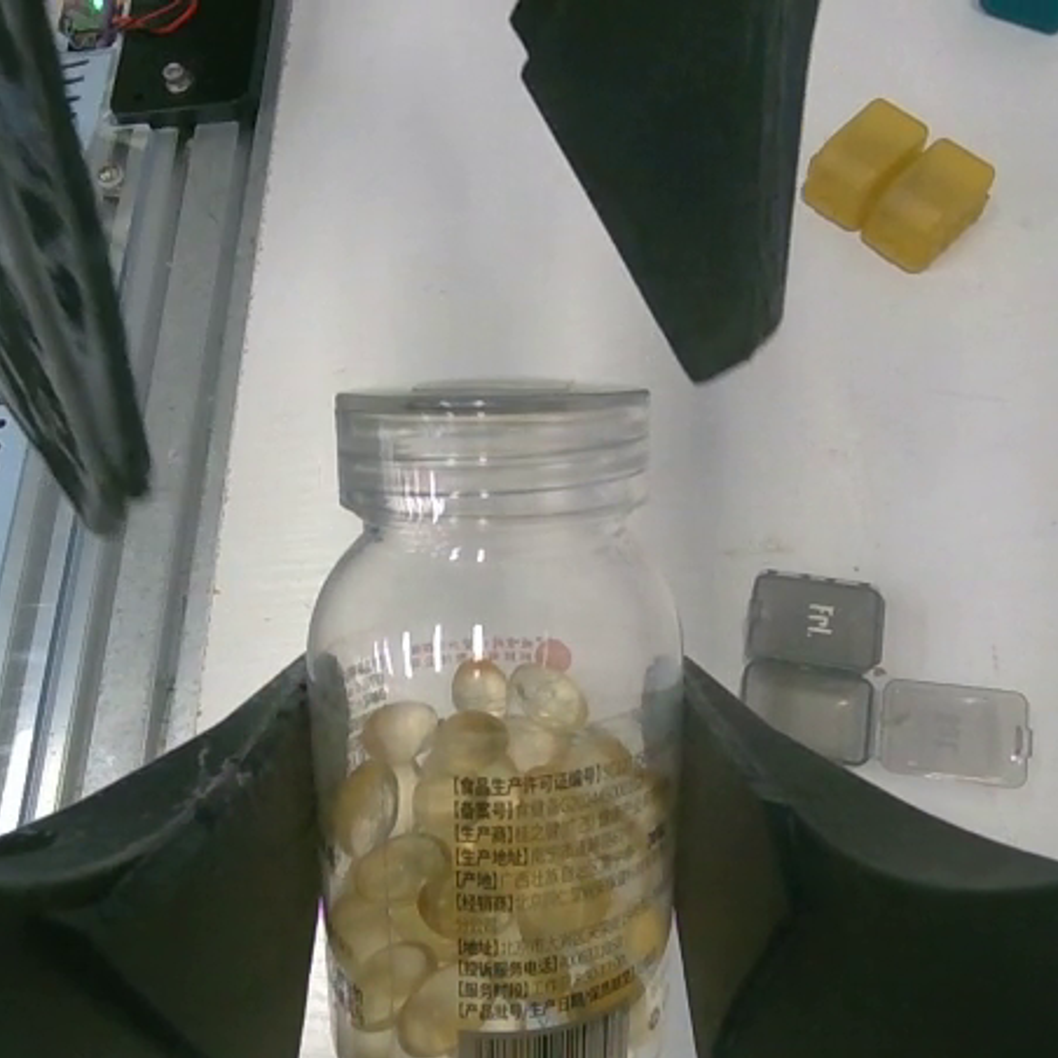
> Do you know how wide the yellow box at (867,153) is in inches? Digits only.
1.1
